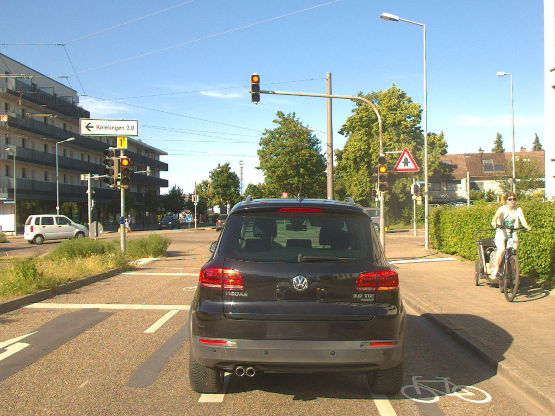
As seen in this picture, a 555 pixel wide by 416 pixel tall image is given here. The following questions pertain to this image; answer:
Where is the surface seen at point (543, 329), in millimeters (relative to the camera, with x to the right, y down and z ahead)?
(3273, 1431, 7356)

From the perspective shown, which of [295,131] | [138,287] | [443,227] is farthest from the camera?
[295,131]

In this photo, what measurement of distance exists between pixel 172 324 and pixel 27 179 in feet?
199

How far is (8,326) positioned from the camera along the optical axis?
843cm

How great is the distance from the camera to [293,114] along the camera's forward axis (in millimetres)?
68913

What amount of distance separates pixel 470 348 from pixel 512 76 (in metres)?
27.2

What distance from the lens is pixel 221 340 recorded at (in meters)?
4.74

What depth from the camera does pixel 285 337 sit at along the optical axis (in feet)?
15.2

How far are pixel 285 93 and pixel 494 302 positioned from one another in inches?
453

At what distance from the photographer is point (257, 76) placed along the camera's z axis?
1937 cm

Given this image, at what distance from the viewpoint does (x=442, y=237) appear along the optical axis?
2115cm

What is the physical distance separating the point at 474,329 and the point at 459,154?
236 feet

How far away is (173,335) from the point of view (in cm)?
779

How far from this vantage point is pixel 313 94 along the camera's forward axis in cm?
1957

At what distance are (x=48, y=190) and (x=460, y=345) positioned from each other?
221 ft

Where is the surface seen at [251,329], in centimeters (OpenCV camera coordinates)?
(-19, 87, 462)

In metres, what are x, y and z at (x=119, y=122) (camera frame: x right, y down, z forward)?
(-4.94, -2.56, 19.54)

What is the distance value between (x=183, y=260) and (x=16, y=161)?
42187 mm

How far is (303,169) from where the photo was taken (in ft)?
219

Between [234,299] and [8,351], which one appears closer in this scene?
[234,299]

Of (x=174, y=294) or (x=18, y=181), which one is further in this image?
(x=18, y=181)

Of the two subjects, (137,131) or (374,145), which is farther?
(374,145)

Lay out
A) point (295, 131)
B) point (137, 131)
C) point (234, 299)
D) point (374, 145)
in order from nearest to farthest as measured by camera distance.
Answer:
point (234, 299), point (137, 131), point (374, 145), point (295, 131)
